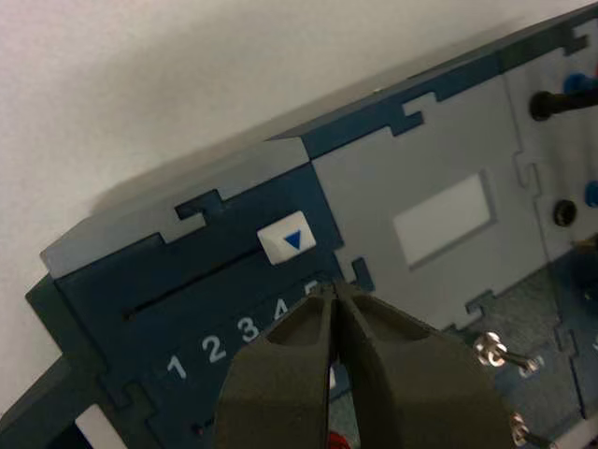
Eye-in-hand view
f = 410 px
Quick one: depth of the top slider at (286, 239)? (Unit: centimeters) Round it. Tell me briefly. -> Relative to the camera, the top slider at (286, 239) sits at a depth of 14 centimeters.
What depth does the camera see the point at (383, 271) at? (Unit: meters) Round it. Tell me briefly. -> The distance between the lens and the point at (383, 271) is 0.18 meters.
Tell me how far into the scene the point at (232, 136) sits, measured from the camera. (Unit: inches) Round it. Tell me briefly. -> From the lens, the point at (232, 136) is about 9 inches away.
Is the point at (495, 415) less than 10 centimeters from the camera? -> yes
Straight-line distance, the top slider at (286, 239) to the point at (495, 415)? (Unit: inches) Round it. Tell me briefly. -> The distance of the top slider at (286, 239) from the point at (495, 415) is about 3 inches.
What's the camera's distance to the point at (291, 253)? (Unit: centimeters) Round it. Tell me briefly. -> In this image, the depth of the point at (291, 253) is roughly 14 centimeters.
